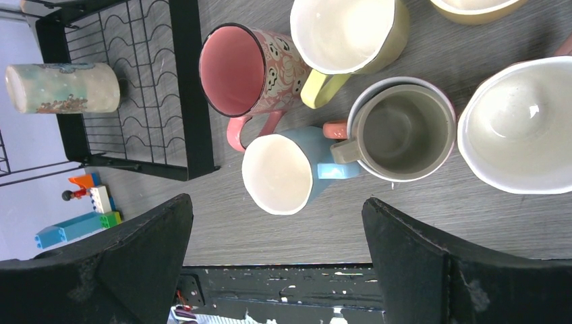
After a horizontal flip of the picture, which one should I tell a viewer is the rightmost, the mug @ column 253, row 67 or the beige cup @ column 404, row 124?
The mug.
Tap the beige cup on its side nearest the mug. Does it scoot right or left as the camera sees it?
Right.
